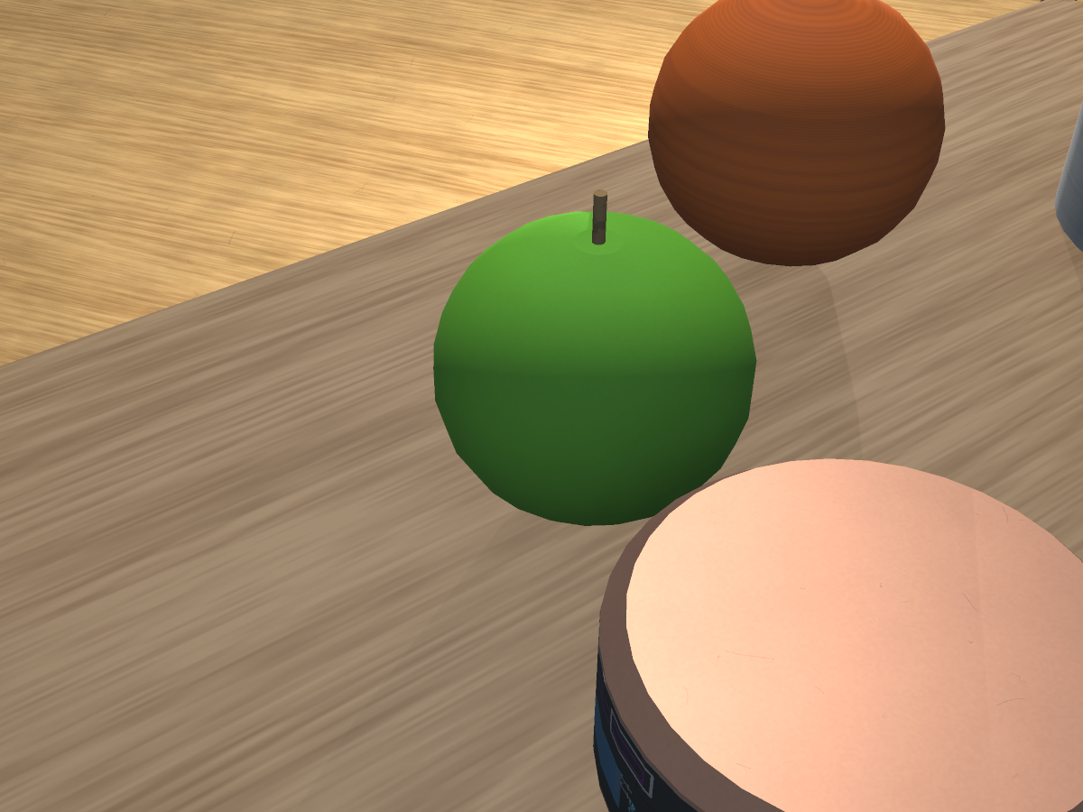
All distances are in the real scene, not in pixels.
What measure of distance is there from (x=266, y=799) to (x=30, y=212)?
907 mm

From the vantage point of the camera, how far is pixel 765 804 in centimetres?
17.7

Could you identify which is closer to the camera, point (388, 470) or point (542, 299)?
point (542, 299)

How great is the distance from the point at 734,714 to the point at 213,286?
2.667 feet

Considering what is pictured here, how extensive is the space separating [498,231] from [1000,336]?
0.435ft

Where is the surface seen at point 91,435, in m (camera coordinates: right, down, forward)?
(-0.099, 0.006, 0.290)

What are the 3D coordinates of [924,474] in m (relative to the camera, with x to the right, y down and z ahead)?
(0.067, 0.012, 0.229)

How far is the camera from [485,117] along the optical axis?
115.7cm

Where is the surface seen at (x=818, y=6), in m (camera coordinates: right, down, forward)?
(0.065, -0.094, 0.309)

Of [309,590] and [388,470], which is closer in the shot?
[309,590]

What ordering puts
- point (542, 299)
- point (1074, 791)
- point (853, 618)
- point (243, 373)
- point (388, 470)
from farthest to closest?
point (243, 373) → point (388, 470) → point (542, 299) → point (853, 618) → point (1074, 791)

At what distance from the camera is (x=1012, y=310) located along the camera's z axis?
33.0 centimetres

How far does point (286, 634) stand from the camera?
24.6 cm

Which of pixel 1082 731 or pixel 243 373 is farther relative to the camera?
pixel 243 373

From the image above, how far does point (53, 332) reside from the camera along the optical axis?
2.957ft

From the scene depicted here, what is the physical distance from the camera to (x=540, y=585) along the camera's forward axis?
0.839 feet

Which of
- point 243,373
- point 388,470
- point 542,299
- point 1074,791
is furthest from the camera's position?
point 243,373

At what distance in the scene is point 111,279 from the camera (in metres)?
0.953

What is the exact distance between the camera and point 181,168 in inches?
42.60

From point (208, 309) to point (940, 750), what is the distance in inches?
8.38

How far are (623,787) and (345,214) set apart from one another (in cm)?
86.8

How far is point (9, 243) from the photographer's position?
3.249ft
